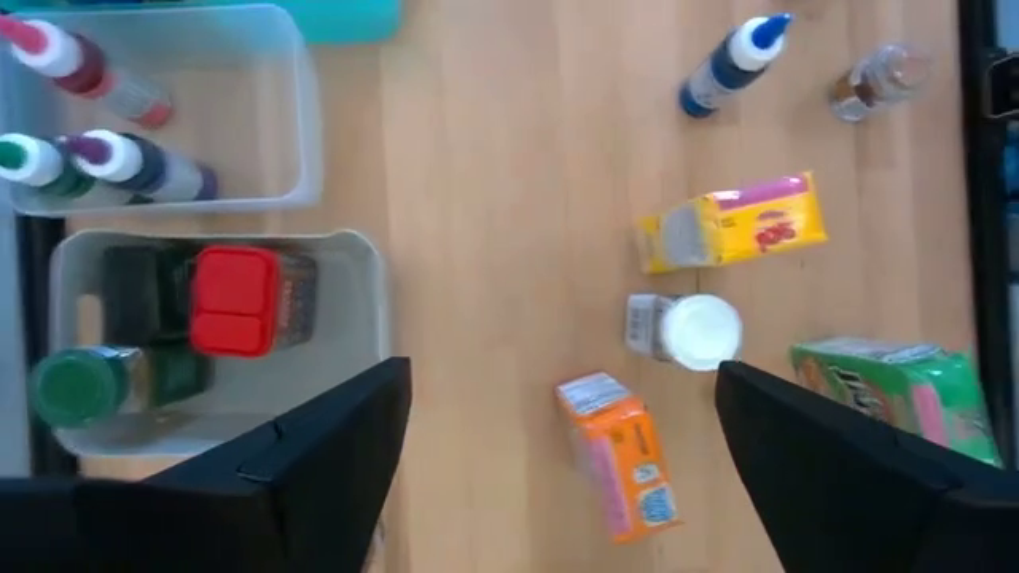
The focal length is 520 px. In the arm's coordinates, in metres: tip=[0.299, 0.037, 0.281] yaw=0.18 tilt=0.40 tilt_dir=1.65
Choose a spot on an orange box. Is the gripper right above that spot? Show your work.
Orange box: at (613, 427)
Going straight down, the gripper lands at: (513, 335)
Error right in the picture: about 0.049 m
Error up in the picture: about -0.047 m
Picture right, in the arm's axes = (cos(yaw), sin(yaw)) = (cos(0.18), sin(0.18)) = (0.984, 0.179)
Picture up, in the arm's axes = (-sin(yaw), cos(yaw)) = (-0.179, 0.984)
Move = error right * picture right + error up * picture up = 0.049 * (0.984, 0.179) + (-0.047) * (-0.179, 0.984) = (0.057, -0.037) m
Goal = tip + move = (0.299, 0.037) + (0.057, -0.037) = (0.356, 0.000) m
Length of the move = sqrt(0.057^2 + (-0.037)^2) = 0.068 m
Lined up (within 0.02 m)? 0.068 >= 0.02, so no
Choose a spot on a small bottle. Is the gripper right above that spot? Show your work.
Small bottle: at (886, 78)
Going straight down, the gripper lands at: (513, 335)
Error right in the picture: about 0.261 m
Error up in the picture: about 0.180 m
Picture right, in the arm's axes = (cos(yaw), sin(yaw)) = (cos(0.18), sin(0.18)) = (0.984, 0.179)
Picture up, in the arm's axes = (-sin(yaw), cos(yaw)) = (-0.179, 0.984)
Move = error right * picture right + error up * picture up = 0.261 * (0.984, 0.179) + 0.180 * (-0.179, 0.984) = (0.225, 0.224) m
Goal = tip + move = (0.299, 0.037) + (0.225, 0.224) = (0.524, 0.261) m
Length of the move = sqrt(0.225^2 + 0.224^2) = 0.317 m
Lined up (within 0.02 m)? 0.317 >= 0.02, so no
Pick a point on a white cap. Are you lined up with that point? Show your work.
White cap: at (702, 325)
Going straight down, the gripper lands at: (513, 335)
Error right in the picture: about 0.105 m
Error up in the picture: about 0.008 m
Picture right, in the arm's axes = (cos(yaw), sin(yaw)) = (cos(0.18), sin(0.18)) = (0.984, 0.179)
Picture up, in the arm's axes = (-sin(yaw), cos(yaw)) = (-0.179, 0.984)
Move = error right * picture right + error up * picture up = 0.105 * (0.984, 0.179) + 0.008 * (-0.179, 0.984) = (0.102, 0.027) m
Goal = tip + move = (0.299, 0.037) + (0.102, 0.027) = (0.401, 0.064) m
Length of the move = sqrt(0.102^2 + 0.027^2) = 0.106 m
Lined up (within 0.02 m)? 0.106 >= 0.02, so no
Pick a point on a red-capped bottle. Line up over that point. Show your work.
Red-capped bottle: at (58, 53)
Going straight down, the gripper lands at: (513, 335)
Error right in the picture: about -0.264 m
Error up in the picture: about 0.165 m
Picture right, in the arm's axes = (cos(yaw), sin(yaw)) = (cos(0.18), sin(0.18)) = (0.984, 0.179)
Picture up, in the arm's axes = (-sin(yaw), cos(yaw)) = (-0.179, 0.984)
Move = error right * picture right + error up * picture up = -0.264 * (0.984, 0.179) + 0.165 * (-0.179, 0.984) = (-0.289, 0.115) m
Goal = tip + move = (0.299, 0.037) + (-0.289, 0.115) = (0.010, 0.152) m
Length of the move = sqrt((-0.289)^2 + 0.115^2) = 0.311 m
Already lined up (within 0.02 m)? 0.311 >= 0.02, so no
